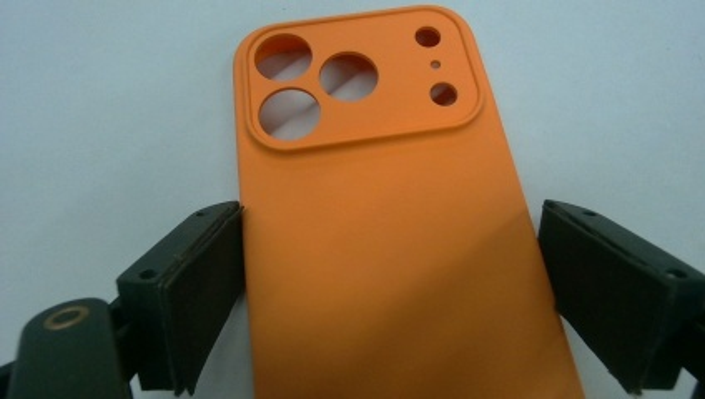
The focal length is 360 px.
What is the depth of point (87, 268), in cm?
10.1
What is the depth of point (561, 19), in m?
0.126
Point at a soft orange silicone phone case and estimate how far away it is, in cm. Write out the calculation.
Pixel: (399, 296)
Opposite edges: (245, 221), (522, 200)
Size in the image = sqrt((522 - 245)^2 + (221 - 200)^2) = 278 px
True size: about 6.7 cm
Depth = focal length * true size / size in the image = 360 * 6.7 / 278 = 8.7 cm
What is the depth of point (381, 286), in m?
0.082
